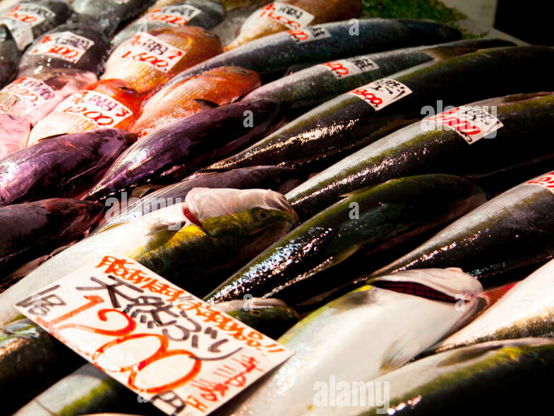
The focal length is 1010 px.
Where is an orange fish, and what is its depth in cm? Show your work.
Pixel: (195, 96)
Opposite edges: (130, 127), (254, 72)
Apparent span = sqrt((254 - 130)^2 + (127 - 72)^2) = 136 px
Physical span ≈ 17.6 cm
Depth = focal length * physical span / apparent span = 1010 * 17.6 / 136 = 130.7 cm
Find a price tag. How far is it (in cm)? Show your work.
Pixel: (153, 336)
Opposite edges: (38, 292), (258, 377)
Apparent span = sqrt((258 - 38)^2 + (377 - 292)^2) = 236 px
Physical span ≈ 19.7 cm
Depth = focal length * physical span / apparent span = 1010 * 19.7 / 236 = 84.3 cm
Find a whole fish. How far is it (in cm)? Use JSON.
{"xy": [158, 248], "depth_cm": 94.6}
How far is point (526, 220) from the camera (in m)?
0.954
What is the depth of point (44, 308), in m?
0.878
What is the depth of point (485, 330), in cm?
86.0
